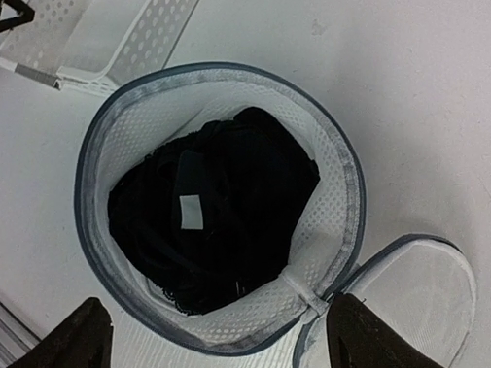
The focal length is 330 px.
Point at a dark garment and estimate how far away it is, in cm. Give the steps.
Location: (252, 177)
Edges: (142, 272), (299, 146)
Apparent span = √((299 − 142)² + (272 − 146)²) = 201 px
Real span ≈ 13.8 cm
Depth = focal length × real span ÷ apparent span = 330 × 13.8 ÷ 201 = 22.7 cm
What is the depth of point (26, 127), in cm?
39.7
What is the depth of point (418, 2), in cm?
29.9
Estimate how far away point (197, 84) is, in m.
0.197
